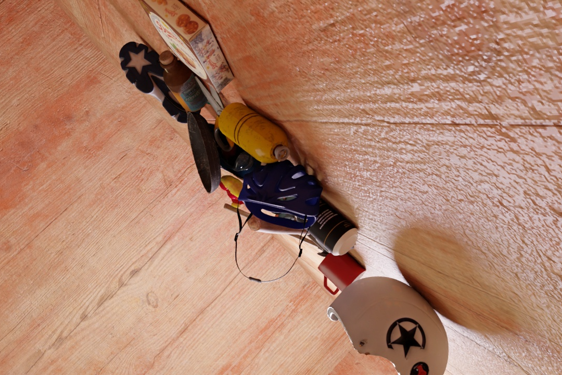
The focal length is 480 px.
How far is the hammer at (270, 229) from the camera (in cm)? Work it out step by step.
Edge pixels: (224, 205), (327, 254)
Real size across the line of sight ~ 31.5 cm
Size in pixels = sqrt((327 - 224)**2 + (254 - 205)**2) = 114 px
Distance from the camera = focal length * real size / size in pixels = 480 * 31.5 / 114 = 132.6 cm
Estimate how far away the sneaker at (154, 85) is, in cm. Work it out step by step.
Edge pixels: (139, 43), (179, 122)
Real size across the line of sight ~ 24.6 cm
Size in pixels = sqrt((179 - 139)**2 + (122 - 43)**2) = 89 px
Distance from the camera = focal length * real size / size in pixels = 480 * 24.6 / 89 = 132.7 cm
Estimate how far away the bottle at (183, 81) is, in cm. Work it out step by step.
Edge pixels: (161, 52), (200, 110)
Real size across the line of sight ~ 15.2 cm
Size in pixels = sqrt((200 - 161)**2 + (110 - 52)**2) = 70 px
Distance from the camera = focal length * real size / size in pixels = 480 * 15.2 / 70 = 104.2 cm
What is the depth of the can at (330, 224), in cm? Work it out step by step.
Edge pixels: (317, 216), (355, 244)
Real size across the line of sight ~ 9.9 cm
Size in pixels = sqrt((355 - 317)**2 + (244 - 216)**2) = 47 px
Distance from the camera = focal length * real size / size in pixels = 480 * 9.9 / 47 = 101.1 cm
